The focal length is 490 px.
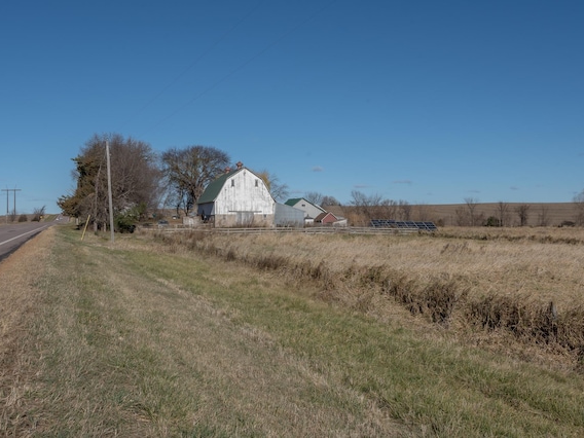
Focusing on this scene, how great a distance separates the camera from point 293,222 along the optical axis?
65.4 meters

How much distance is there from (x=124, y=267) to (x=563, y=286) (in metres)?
15.6

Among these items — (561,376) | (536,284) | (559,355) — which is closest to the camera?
(561,376)

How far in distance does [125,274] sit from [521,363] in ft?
42.7

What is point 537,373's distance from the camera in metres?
7.98

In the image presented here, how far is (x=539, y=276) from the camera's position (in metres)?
16.9

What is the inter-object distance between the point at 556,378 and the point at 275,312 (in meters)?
6.41

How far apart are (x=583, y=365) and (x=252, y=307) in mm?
7377

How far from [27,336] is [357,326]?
6778 mm

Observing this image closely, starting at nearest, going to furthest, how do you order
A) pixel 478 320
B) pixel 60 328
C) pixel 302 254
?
1. pixel 60 328
2. pixel 478 320
3. pixel 302 254

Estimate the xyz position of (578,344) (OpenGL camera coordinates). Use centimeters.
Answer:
(552, -243, -943)

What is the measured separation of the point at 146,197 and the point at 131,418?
68458 millimetres

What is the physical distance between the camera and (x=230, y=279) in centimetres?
1803

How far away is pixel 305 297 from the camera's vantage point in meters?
15.0

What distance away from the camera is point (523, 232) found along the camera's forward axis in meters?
53.6

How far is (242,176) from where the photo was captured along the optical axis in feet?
210

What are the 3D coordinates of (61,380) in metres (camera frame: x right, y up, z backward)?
(-2.20, -1.54, -4.68)

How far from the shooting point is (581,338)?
9442mm

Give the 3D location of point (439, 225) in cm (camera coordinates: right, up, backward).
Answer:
(2364, -108, -7848)

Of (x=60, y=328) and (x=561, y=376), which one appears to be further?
(x=561, y=376)

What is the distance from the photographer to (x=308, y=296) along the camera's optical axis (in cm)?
1522

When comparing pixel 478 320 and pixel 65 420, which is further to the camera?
pixel 478 320

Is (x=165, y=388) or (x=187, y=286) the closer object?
(x=165, y=388)
